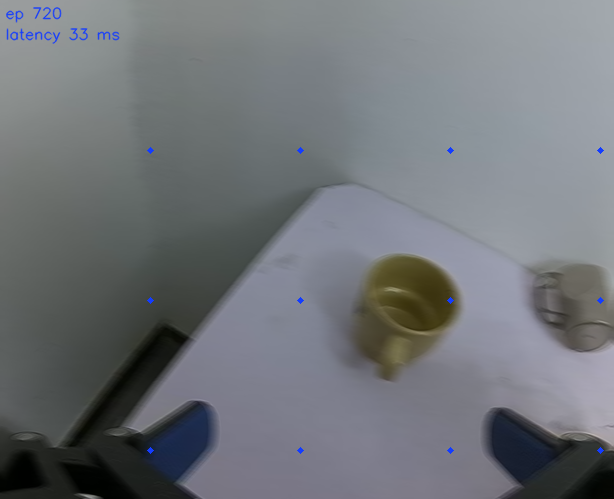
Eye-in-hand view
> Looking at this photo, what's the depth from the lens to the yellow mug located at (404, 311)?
16.3 inches
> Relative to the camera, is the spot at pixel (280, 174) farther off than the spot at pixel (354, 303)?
Yes
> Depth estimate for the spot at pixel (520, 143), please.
16.4 inches
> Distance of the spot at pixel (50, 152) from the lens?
22.1 inches
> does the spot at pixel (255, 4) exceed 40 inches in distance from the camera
No
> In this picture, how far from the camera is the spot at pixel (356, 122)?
20.1 inches
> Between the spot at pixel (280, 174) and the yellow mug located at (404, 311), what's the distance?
11.9 inches
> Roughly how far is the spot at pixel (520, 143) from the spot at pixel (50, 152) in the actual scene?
25.1 inches
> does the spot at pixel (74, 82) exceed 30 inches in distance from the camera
No
